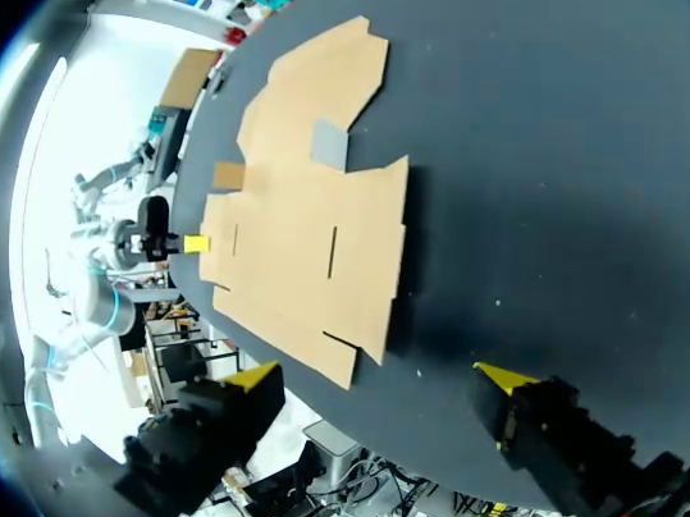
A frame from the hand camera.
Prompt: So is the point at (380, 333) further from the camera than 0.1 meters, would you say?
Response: Yes.

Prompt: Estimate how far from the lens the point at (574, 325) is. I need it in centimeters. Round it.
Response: Approx. 11 centimeters.

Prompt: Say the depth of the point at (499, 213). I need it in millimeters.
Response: Approx. 141 millimeters.

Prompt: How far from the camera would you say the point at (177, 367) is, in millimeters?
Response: Approx. 2216 millimeters.

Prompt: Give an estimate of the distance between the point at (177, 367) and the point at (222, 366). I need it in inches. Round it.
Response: Approx. 22 inches.

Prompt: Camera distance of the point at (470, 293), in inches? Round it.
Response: Approx. 6 inches.

